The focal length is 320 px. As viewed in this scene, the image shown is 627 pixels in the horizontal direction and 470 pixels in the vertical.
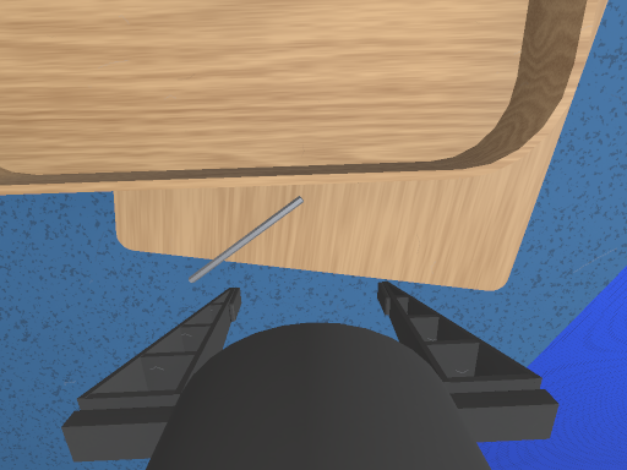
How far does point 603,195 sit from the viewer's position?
176 millimetres

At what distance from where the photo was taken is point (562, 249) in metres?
0.19

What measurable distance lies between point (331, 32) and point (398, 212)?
0.309ft

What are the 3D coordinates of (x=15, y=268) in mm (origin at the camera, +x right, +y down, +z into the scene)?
(-173, 20, 185)

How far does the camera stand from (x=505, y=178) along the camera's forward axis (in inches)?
6.73

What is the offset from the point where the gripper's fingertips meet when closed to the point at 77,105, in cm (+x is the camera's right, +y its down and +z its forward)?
(-11.2, -9.0, -0.1)

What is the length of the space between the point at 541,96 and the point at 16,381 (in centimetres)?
34.0

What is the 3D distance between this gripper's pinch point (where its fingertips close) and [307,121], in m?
0.08

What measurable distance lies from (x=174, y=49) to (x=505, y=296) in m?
0.23

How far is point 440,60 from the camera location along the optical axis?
15.0 centimetres

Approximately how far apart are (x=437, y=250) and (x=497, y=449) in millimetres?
1550

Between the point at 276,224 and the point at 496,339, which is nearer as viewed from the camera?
the point at 276,224

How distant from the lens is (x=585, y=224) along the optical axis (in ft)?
0.59

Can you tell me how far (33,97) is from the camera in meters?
0.15

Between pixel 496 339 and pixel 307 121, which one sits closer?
pixel 307 121

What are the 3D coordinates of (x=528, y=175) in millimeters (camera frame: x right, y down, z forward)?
(115, -32, 171)

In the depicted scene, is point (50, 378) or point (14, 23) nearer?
point (14, 23)

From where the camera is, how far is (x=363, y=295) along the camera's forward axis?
0.19 metres

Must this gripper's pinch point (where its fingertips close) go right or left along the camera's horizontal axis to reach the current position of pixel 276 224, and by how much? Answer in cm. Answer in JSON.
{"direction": "left", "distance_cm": 1.9}

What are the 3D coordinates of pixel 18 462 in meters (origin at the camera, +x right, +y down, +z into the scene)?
(-0.216, 0.166, 0.233)

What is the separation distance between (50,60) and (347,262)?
0.17 meters

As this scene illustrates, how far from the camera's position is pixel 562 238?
18.4 centimetres

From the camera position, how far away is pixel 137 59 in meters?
0.15

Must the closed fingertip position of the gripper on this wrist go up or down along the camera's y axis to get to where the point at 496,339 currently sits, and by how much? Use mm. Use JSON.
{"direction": "down", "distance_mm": 39}
